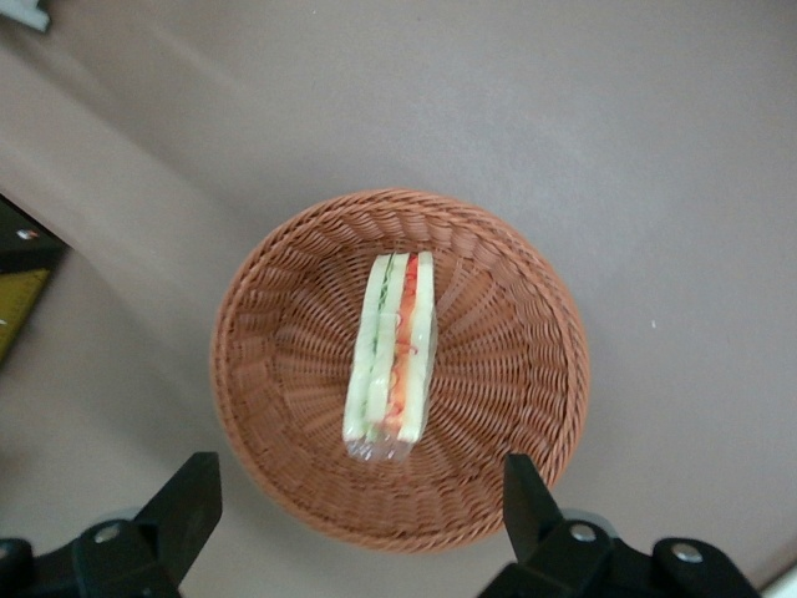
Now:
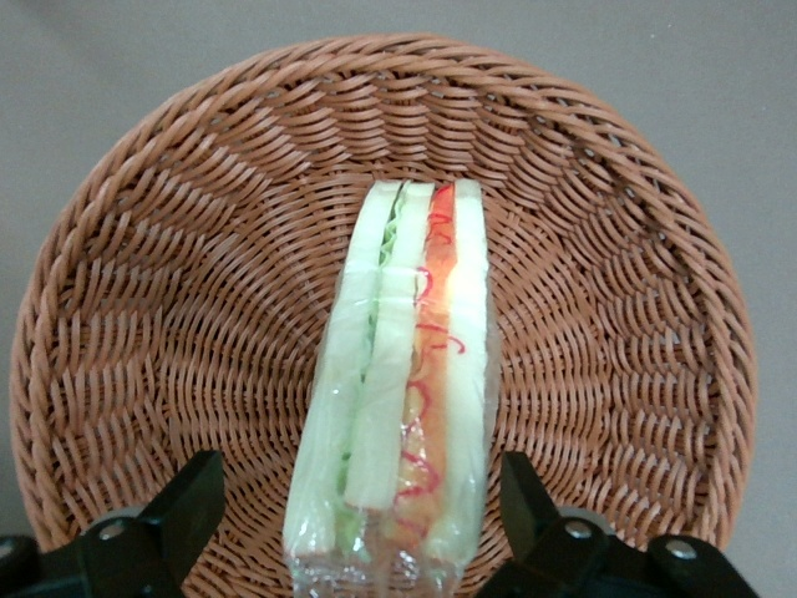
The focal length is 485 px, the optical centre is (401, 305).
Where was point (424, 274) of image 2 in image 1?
[399, 315]
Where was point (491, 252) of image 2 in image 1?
[448, 285]
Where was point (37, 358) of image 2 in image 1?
[222, 366]
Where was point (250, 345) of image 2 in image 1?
[322, 348]
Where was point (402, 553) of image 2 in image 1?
[389, 439]
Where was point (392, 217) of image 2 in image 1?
[385, 280]
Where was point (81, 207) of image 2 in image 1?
[233, 292]
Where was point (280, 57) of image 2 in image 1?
[319, 208]
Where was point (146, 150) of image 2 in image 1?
[261, 262]
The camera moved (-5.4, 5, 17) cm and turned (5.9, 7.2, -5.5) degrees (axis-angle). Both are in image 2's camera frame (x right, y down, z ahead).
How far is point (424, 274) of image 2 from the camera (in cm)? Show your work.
In image 1: (399, 315)
Lens distortion: small
Without the rotation = (399, 315) rotated by (-5.9, -7.2, 5.5) degrees = (334, 362)
Disparity in x = 334 − 424 = -90 px
Pixels from centre = 334 − 401 = -67 px
Depth = (focal length × move right − pixels from centre × move ahead) ÷ disparity = (485 × (-5.4) − (-67) × 17) ÷ (-90) = (-2619 − (-1139)) ÷ (-90) = -1480 ÷ (-90) = 16.4 cm
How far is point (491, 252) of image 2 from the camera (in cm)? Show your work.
In image 1: (448, 285)
Lens distortion: small
Without the rotation = (448, 285) rotated by (-5.9, -7.2, 5.5) degrees = (386, 337)
Disparity in x = 386 − 491 = -105 px
Pixels from centre = 386 − 401 = -15 px
Depth = (focal length × move right − pixels from centre × move ahead) ÷ disparity = (485 × (-5.4) − (-15) × 17) ÷ (-105) = (-2619 − (-255)) ÷ (-105) = -2364 ÷ (-105) = 22.5 cm
